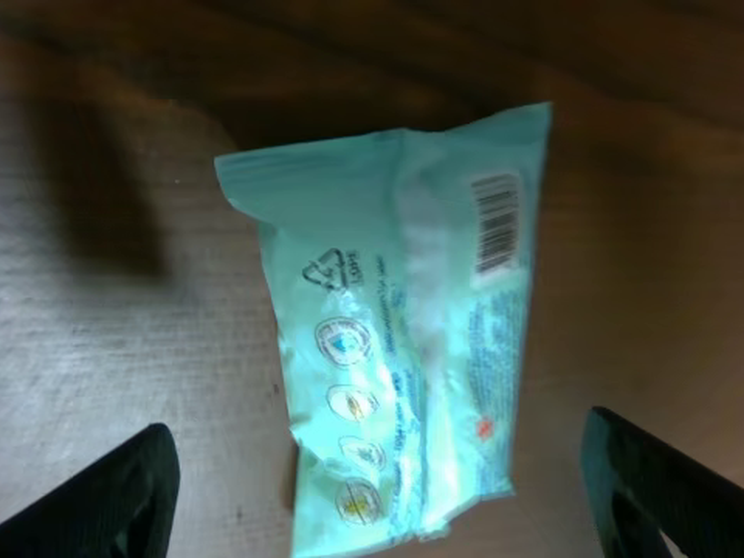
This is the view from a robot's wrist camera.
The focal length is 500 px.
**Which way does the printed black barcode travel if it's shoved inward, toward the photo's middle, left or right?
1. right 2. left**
2

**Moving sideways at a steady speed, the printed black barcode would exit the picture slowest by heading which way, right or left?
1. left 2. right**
1

